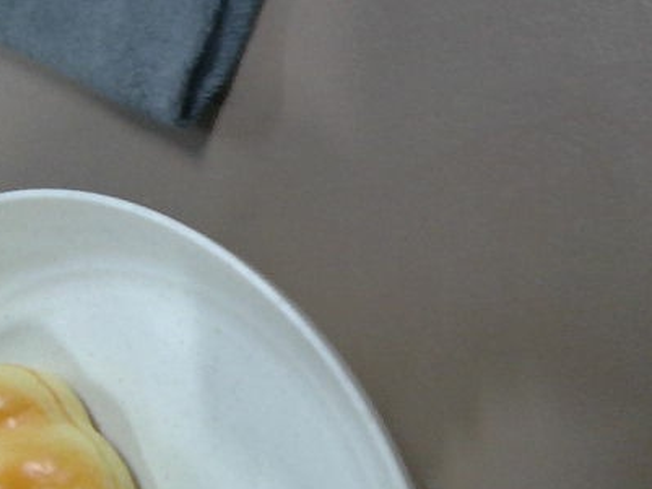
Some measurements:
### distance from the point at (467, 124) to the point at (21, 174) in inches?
6.6 inches.

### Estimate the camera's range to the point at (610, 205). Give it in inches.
8.0 inches.

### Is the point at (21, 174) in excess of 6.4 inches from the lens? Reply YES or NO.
YES.

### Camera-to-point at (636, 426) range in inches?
7.9 inches.

